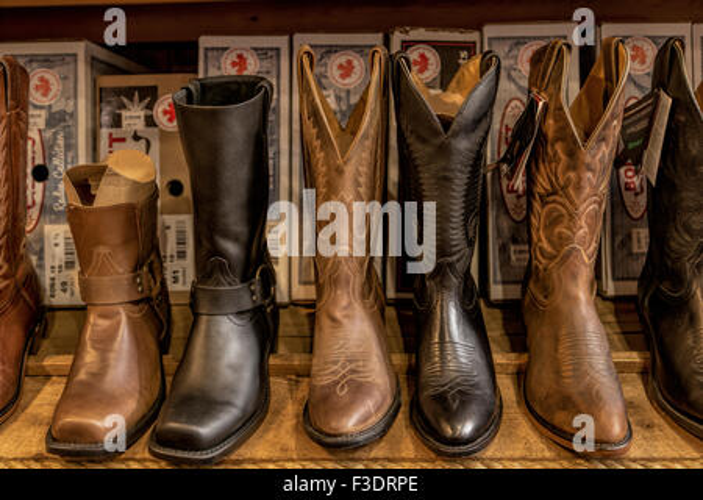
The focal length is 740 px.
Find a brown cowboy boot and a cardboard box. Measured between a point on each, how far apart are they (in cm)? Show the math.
Brown cowboy boot: pixel (570, 253), depth: about 66.9 cm
Cardboard box: pixel (497, 189), depth: about 81.8 cm
Difference in the image plane: about 7.9 cm
Depth difference = 81.8 - 66.9 = 14.9 cm
Total distance = sqrt(difference in the image plane^2 + depth difference^2) = sqrt(7.9^2 + 14.9^2) = 16.9 cm
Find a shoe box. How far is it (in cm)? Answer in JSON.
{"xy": [436, 75], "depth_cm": 81.4}
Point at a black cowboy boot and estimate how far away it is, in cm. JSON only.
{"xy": [450, 285], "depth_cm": 68.2}
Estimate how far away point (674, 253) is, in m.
0.681
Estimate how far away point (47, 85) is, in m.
0.821
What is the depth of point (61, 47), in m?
0.821
